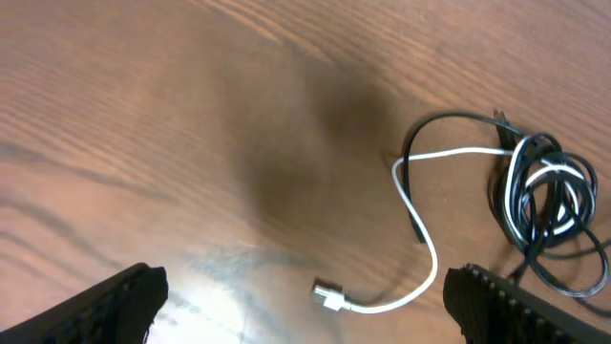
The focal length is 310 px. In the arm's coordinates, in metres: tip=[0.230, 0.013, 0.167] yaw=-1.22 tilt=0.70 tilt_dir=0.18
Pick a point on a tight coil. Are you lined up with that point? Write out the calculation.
Tight coil: at (539, 191)
Going straight down, the gripper lands at: (277, 259)
Error right in the picture ≈ 0.264 m
Error up in the picture ≈ 0.065 m
Picture right, in the arm's axes = (cos(yaw), sin(yaw)) = (cos(-1.22), sin(-1.22)) = (0.344, -0.939)
Picture up, in the arm's axes = (-sin(yaw), cos(yaw)) = (0.939, 0.344)
Move = error right × picture right + error up × picture up = 0.264 × (0.344, -0.939) + 0.065 × (0.939, 0.344) = (0.152, -0.226) m
Goal = tip + move = (0.230, 0.013) + (0.152, -0.226) = (0.382, -0.213) m
Distance to move = √(0.152² + (-0.226)²) = 0.272 m
Lined up (within 0.02 m)? 0.272 ≥ 0.02, so no
